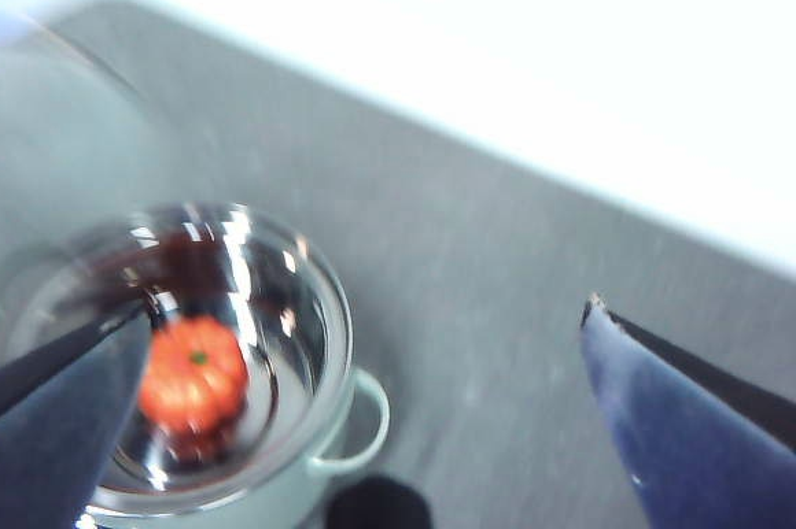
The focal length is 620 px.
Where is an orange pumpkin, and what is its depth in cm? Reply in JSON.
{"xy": [195, 381], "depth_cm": 43.7}
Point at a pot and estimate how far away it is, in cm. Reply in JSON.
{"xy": [335, 452], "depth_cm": 40.9}
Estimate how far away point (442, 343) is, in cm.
59.9
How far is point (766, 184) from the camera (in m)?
0.67
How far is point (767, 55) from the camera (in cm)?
58.9
